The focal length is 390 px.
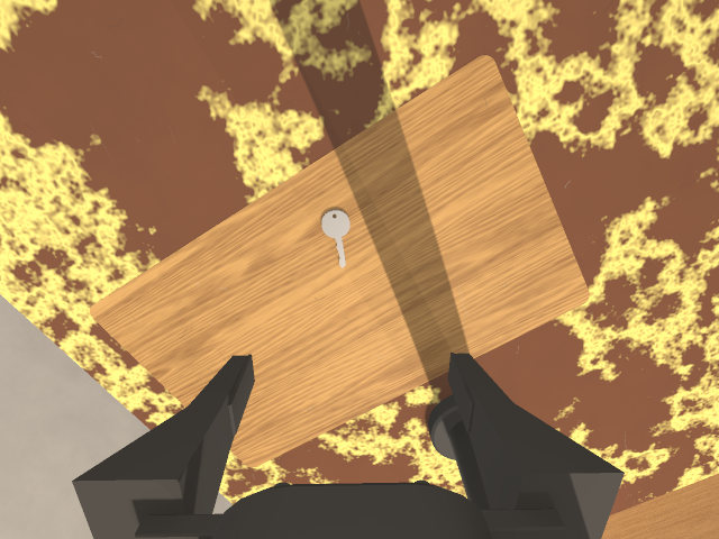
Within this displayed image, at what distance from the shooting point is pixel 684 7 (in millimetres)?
305

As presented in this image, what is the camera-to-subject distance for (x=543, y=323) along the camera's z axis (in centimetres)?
41.4

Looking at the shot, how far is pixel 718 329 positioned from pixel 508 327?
9.21 inches

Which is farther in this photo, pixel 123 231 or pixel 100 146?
pixel 123 231

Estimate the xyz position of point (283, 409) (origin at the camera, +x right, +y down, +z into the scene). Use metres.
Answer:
(-0.086, 0.159, 0.446)

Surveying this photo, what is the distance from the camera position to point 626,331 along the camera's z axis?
42.3cm

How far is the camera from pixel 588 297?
40.4cm

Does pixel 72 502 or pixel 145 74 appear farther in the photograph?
pixel 72 502

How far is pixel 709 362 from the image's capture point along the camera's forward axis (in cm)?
44.4

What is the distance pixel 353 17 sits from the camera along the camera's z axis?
0.299 m

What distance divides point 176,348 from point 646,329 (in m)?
0.501

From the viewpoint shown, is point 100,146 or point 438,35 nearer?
point 438,35

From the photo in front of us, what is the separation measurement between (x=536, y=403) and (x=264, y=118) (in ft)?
1.388

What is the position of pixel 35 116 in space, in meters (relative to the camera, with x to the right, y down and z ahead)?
(-0.263, -0.124, 0.317)

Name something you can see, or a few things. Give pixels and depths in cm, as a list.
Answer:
- key [336, 229]: 36.1 cm

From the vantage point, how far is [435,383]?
440 millimetres

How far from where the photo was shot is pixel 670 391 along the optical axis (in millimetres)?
459

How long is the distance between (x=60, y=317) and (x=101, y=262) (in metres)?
0.080
